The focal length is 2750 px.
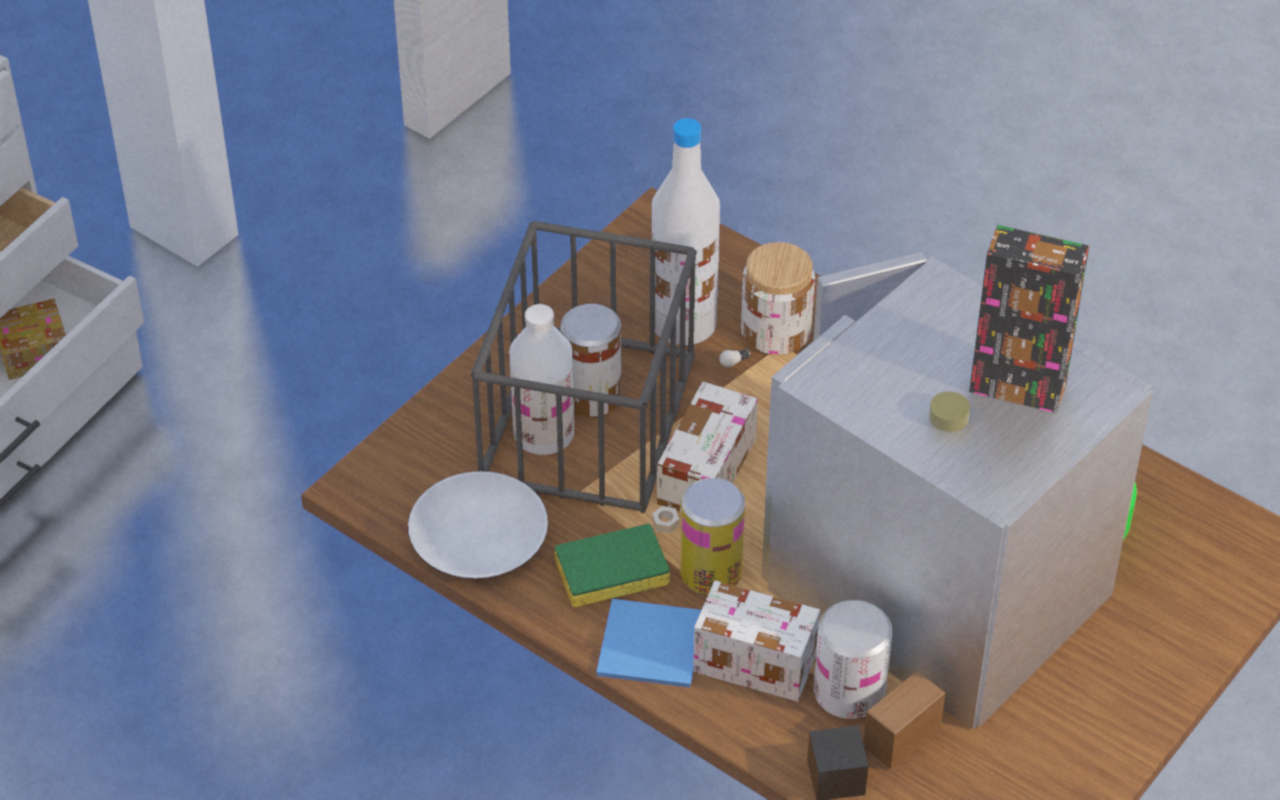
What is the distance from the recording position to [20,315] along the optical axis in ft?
13.30

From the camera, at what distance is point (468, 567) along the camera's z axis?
295.1 centimetres

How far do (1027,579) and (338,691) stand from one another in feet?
4.53

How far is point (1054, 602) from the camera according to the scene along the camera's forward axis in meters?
2.79

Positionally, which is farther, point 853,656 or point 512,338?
point 512,338

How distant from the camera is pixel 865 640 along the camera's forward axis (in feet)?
9.01

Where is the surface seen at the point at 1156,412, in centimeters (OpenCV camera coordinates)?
(78.2, 1.9, 415.8)

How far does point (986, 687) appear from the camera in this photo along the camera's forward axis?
9.063ft

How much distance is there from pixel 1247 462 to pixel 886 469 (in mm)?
1584

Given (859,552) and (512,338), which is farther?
(512,338)

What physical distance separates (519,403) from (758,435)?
12.16 inches

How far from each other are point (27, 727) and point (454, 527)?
104.3cm

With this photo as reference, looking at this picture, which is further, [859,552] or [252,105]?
[252,105]

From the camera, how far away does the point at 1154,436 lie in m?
4.12

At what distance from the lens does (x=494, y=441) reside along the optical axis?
10.017ft

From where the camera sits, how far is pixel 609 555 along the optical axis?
9.621ft

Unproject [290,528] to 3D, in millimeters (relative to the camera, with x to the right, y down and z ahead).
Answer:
(-509, 187, 4000)
